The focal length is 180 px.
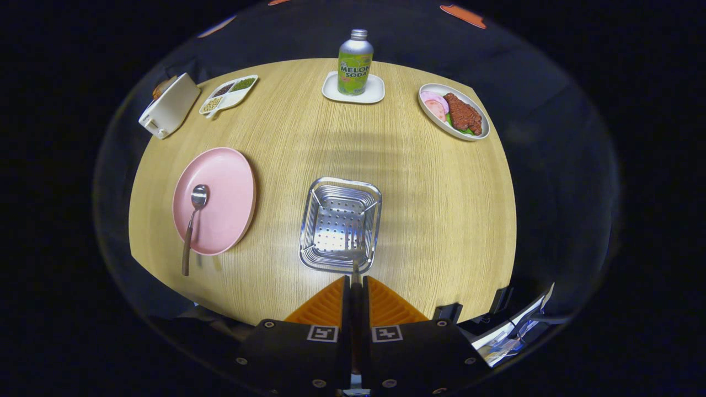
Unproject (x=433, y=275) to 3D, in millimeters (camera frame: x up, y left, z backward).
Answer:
(-141, -134, -275)

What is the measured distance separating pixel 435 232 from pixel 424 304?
0.504 ft

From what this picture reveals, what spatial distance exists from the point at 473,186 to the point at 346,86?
0.359 meters

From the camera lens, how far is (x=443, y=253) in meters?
0.284

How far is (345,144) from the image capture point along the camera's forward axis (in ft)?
1.019

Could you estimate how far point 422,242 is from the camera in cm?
28.5

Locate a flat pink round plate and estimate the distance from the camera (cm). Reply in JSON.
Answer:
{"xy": [226, 187], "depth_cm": 26.6}

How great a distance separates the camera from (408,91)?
14.06 inches

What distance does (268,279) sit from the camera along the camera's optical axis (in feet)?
0.830

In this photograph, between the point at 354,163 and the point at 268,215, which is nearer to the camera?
the point at 268,215

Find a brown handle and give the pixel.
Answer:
(187, 253)

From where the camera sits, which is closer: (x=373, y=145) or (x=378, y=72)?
(x=373, y=145)

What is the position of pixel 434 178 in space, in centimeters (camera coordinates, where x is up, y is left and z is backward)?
(5.7, -14.3, -31.0)

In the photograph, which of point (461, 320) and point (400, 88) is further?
point (400, 88)

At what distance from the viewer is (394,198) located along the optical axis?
29.6 cm

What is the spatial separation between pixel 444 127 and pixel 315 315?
0.406 meters

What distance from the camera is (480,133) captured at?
12.89 inches

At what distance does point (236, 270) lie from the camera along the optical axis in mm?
248

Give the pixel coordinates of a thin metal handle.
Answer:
(356,269)

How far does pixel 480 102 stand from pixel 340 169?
0.551 meters
